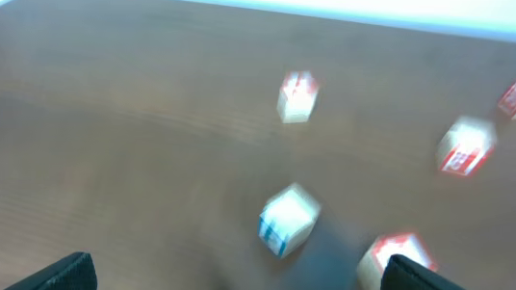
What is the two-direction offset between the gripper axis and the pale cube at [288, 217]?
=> right by 3.9 cm; down by 6.9 cm
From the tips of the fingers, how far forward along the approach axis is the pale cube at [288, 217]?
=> 11.9 cm
